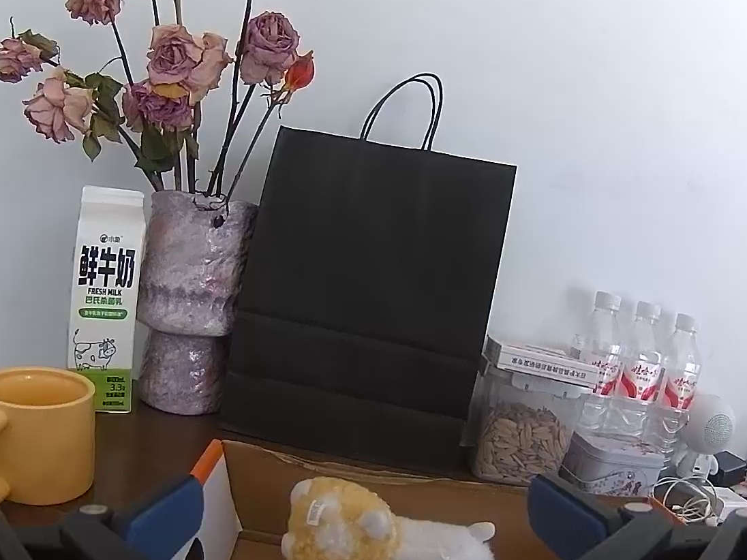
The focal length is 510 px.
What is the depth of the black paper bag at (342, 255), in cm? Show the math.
Physical span ≈ 24.5 cm
Edge pixels: (253, 238), (493, 286)
Span in the image = √((493 - 253)² + (286 - 238)²) = 245 px
Distance from the camera = focal length · physical span / span in the image = 510 · 24.5 / 245 = 51.0 cm
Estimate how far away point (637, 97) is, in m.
0.546
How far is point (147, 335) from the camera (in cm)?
54.4
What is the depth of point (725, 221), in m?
0.566
